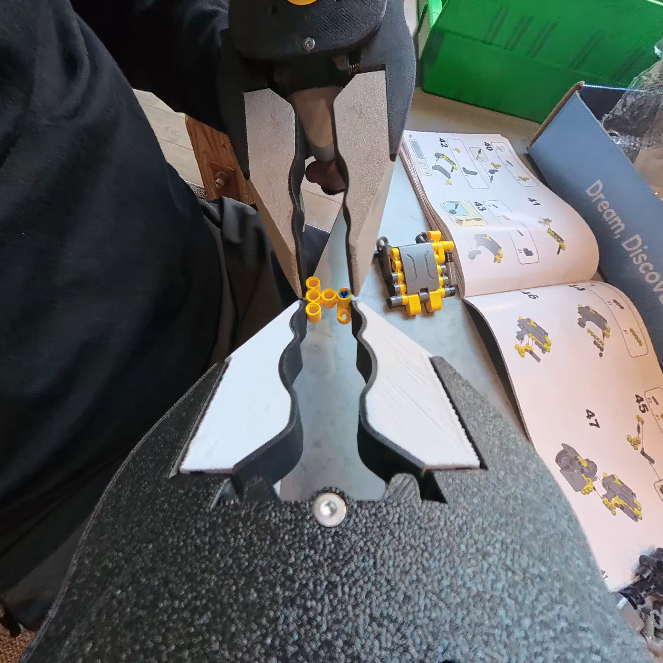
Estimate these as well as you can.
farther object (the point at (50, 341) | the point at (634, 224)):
the point at (634, 224)
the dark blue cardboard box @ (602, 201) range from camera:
9.2in
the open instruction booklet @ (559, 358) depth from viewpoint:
7.5in
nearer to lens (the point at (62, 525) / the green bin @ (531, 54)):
the point at (62, 525)
